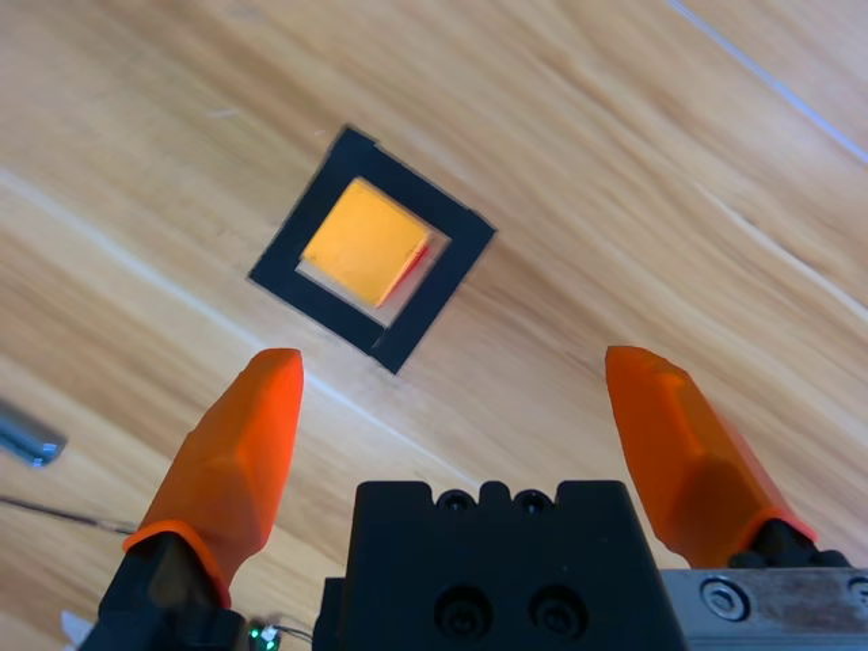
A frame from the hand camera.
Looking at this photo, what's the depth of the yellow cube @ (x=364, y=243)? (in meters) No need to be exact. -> About 0.23 m from the camera.
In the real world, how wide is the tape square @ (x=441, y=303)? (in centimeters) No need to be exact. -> Best guess: 10 cm.
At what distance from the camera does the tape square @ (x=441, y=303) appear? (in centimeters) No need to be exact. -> 31 cm, roughly.
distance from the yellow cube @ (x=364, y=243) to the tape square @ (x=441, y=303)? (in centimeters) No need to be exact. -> Roughly 9 cm in a straight line.
